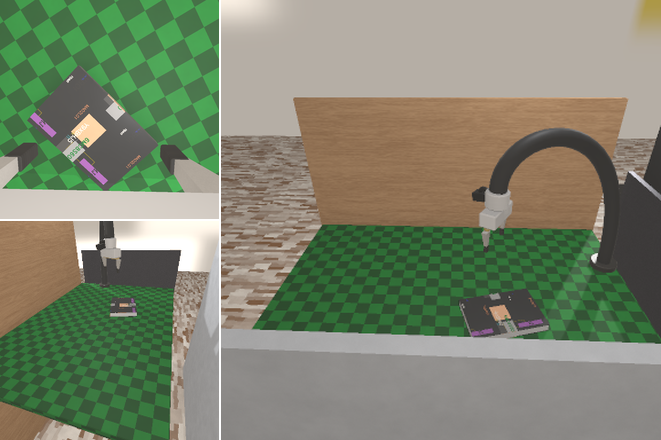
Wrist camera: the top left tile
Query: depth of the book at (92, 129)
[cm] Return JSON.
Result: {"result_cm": 33.0}
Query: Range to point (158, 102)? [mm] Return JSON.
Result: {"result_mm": 339}
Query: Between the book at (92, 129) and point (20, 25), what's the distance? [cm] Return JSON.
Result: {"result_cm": 25.0}
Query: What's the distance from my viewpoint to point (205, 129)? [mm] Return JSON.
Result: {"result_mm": 347}
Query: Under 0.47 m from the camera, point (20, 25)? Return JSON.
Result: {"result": true}
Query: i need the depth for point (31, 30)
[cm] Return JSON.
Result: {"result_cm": 32.0}
